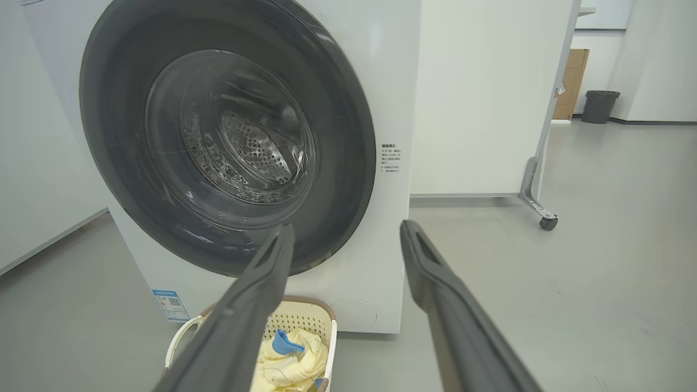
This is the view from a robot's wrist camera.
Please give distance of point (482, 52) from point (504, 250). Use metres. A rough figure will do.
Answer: A straight line from point (482, 52) to point (504, 250) would be 0.66 metres long.
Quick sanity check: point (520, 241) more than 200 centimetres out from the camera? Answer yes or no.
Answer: No
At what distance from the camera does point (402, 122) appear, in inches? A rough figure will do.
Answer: The range from the camera to point (402, 122) is 15 inches.
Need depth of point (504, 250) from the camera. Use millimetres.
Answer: From the viewpoint of this photo, point (504, 250) is 894 millimetres away.
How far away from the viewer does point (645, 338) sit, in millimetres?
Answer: The camera sees point (645, 338) at a depth of 572 millimetres.
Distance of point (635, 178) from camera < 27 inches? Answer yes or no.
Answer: No
